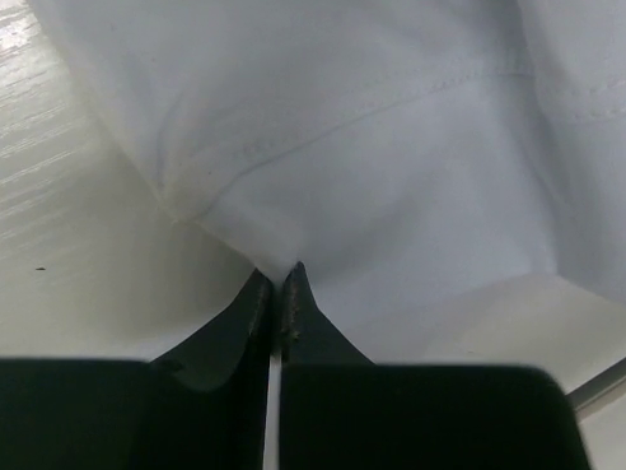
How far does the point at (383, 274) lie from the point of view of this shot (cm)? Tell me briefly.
About 16.5 centimeters from the camera.

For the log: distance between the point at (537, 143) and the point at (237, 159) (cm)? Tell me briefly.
That's roughly 9.6 centimeters.

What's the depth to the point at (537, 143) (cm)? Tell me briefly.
That's 16.0 centimeters.

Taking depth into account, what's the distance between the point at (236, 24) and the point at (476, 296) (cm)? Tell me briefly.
My estimate is 12.7 centimeters.

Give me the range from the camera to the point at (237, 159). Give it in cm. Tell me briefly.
Around 13.2 centimeters.

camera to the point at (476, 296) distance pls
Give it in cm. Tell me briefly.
Its depth is about 18.6 centimeters.

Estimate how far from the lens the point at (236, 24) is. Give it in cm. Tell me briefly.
11.9 centimeters.

